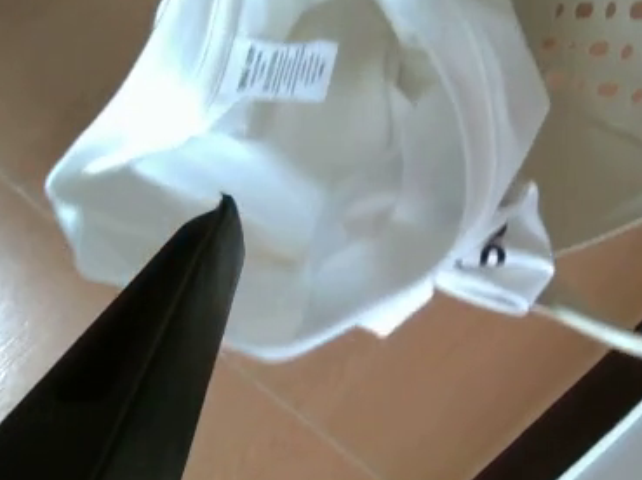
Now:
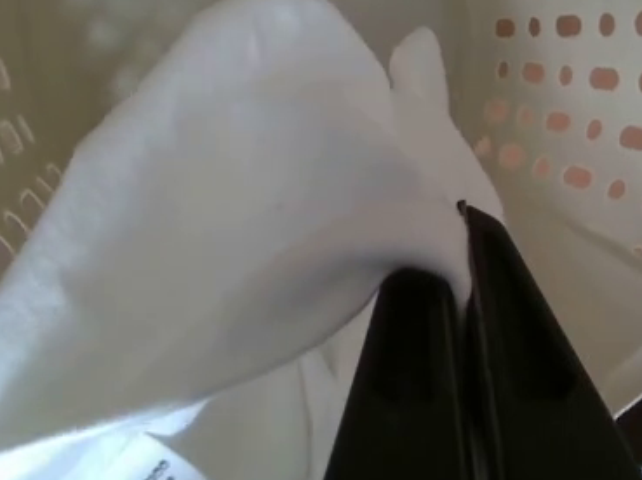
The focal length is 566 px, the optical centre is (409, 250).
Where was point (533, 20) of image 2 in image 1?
out of view
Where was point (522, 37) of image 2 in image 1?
out of view
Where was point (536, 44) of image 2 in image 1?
out of view
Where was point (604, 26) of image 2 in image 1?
out of view
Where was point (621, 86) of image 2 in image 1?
out of view
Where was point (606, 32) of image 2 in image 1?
out of view
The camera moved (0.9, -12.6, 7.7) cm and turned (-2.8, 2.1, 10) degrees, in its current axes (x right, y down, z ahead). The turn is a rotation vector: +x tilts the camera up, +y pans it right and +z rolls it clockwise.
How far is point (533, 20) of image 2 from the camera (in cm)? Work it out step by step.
Same point in image 1: out of view, so can't triangulate
Depth by eye ≈ 40.2 cm
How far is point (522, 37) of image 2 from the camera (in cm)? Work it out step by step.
Same point in image 1: out of view, so can't triangulate
Depth by eye ≈ 41.3 cm
